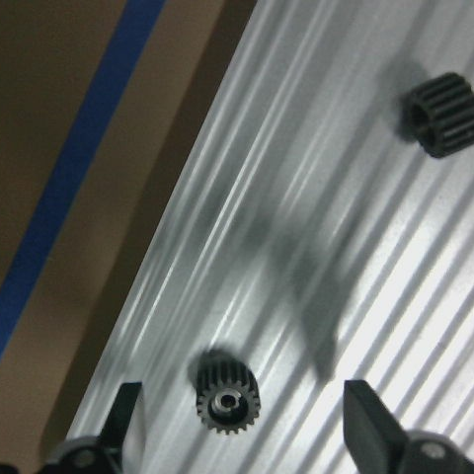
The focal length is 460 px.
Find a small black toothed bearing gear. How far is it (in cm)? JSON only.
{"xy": [444, 113], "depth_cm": 12.5}
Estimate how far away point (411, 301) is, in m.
0.156
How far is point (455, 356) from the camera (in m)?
0.161
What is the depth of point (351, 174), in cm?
14.6
